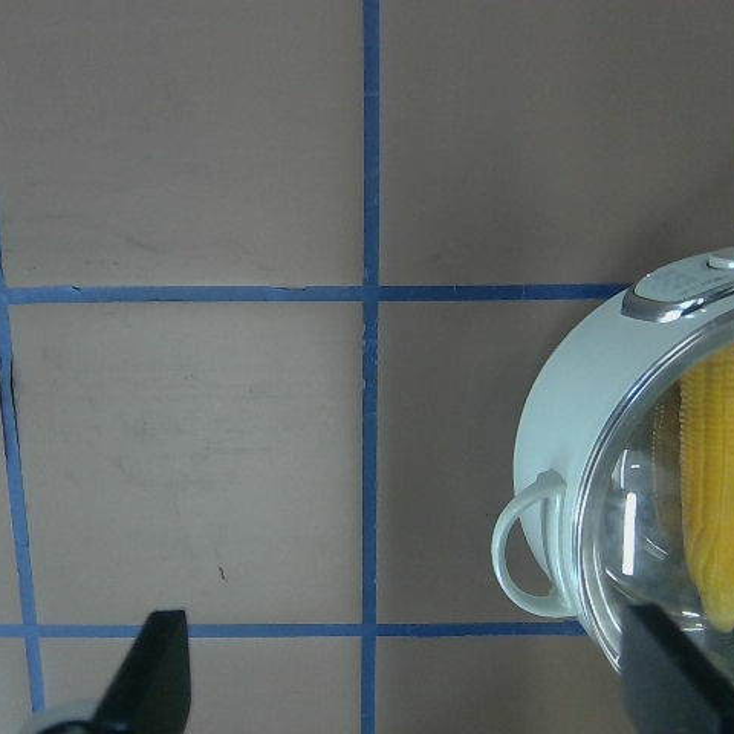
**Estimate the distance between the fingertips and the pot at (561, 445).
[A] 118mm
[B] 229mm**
B

